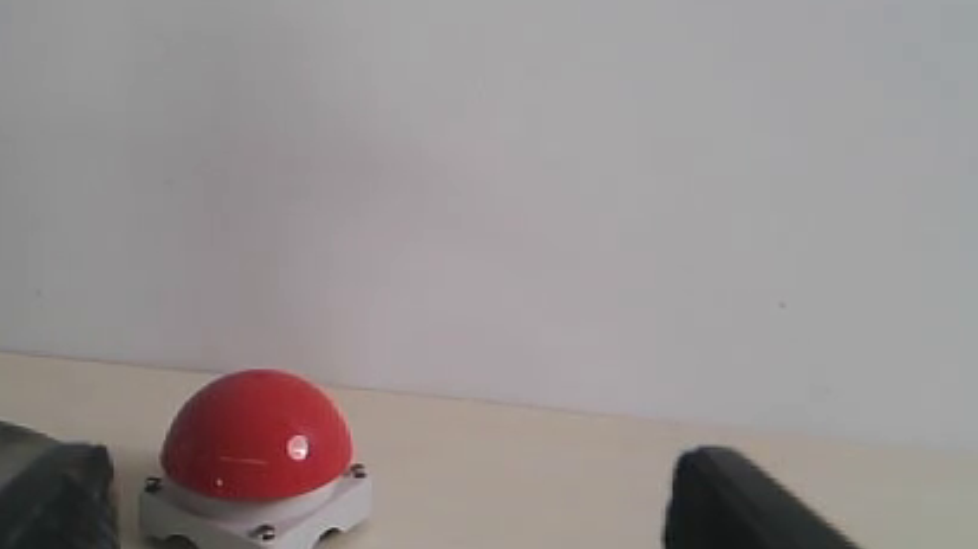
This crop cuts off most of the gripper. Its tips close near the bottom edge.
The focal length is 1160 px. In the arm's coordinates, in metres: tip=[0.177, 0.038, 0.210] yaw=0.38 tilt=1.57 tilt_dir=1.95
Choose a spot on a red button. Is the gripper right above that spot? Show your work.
Red button: at (261, 438)
Where the gripper would land: below the image
Error right in the image ≈ -0.053 m
Error up in the image ≈ 0.356 m
Image right, in the arm's axes = (cos(yaw), sin(yaw)) = (cos(0.38), sin(0.38)) = (0.929, 0.371)
Image up, in the arm's axes = (-sin(yaw), cos(yaw)) = (-0.371, 0.929)
Move = error right · image right + error up · image up = -0.053 · (0.929, 0.371) + 0.356 · (-0.371, 0.929) = (-0.181, 0.311) m
Target = tip + move = (0.177, 0.038) + (-0.181, 0.311) = (-0.004, 0.349) m
Distance to move = √((-0.181)² + 0.311²) = 0.360 m
Lined up (within 0.02 m)? 0.360 ≥ 0.02, so no
